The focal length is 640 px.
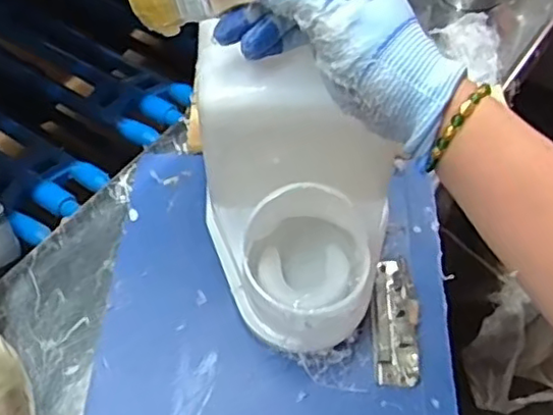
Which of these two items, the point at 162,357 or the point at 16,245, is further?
the point at 16,245

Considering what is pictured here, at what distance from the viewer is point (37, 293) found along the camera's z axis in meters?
0.49

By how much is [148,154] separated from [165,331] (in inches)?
6.92

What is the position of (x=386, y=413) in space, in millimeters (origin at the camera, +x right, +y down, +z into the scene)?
(77, 144, 445)

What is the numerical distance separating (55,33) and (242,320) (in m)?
0.47

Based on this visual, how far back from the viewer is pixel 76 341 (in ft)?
1.54

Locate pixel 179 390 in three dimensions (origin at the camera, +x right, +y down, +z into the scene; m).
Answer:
(-0.068, 0.128, 0.450)

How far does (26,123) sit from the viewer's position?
0.67m

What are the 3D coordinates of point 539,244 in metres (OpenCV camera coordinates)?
(0.131, 0.018, 0.317)

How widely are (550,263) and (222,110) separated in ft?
0.67

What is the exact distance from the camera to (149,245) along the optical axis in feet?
1.70

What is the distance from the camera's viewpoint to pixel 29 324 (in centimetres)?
47.7

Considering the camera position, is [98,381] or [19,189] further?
[19,189]

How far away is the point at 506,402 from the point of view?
0.96m

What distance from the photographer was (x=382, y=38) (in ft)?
1.04

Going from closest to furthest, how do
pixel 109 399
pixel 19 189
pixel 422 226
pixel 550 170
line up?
pixel 550 170 < pixel 109 399 < pixel 422 226 < pixel 19 189

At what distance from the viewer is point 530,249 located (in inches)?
12.63

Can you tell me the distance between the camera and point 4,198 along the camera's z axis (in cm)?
58.9

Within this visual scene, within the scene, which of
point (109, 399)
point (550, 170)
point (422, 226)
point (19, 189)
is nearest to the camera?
point (550, 170)

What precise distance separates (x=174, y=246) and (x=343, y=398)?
0.18m

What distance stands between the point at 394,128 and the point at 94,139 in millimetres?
398

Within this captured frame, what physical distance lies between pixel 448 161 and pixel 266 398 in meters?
0.22

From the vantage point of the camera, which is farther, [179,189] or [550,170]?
[179,189]
